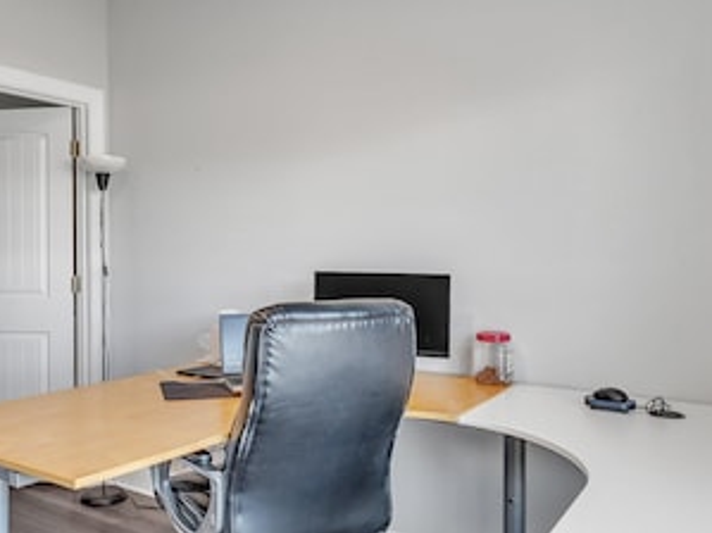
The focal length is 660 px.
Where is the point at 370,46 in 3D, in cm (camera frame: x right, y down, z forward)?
(4, -91, 278)

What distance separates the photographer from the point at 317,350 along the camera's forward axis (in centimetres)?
158

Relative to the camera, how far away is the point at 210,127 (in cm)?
320

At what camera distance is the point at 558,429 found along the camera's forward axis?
1.90 m

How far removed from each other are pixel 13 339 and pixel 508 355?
255cm

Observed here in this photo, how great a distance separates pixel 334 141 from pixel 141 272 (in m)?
1.32

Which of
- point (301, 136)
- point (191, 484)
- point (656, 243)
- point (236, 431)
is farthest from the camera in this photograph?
point (301, 136)

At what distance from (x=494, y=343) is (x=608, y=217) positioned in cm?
57

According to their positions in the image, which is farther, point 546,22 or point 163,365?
point 163,365

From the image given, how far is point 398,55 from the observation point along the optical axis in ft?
8.93

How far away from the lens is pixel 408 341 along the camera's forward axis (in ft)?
5.88

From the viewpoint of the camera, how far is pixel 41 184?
11.1 ft

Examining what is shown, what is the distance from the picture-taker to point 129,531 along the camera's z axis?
2.90 metres

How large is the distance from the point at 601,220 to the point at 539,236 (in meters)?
0.20

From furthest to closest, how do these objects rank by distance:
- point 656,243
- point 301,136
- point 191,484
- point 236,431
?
1. point 301,136
2. point 656,243
3. point 191,484
4. point 236,431

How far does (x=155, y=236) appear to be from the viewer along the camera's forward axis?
3373 mm

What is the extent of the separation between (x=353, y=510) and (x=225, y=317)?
83 centimetres

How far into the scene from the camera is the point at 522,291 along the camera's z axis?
2510mm

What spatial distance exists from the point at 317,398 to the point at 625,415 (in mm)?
992

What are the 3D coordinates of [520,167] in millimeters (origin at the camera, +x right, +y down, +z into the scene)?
(561, -355, 2502)

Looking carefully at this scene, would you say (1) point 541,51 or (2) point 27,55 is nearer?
(1) point 541,51

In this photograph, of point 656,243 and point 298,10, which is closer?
point 656,243

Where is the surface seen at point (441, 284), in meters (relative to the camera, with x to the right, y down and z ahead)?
(0.30, 0.06, 2.56)
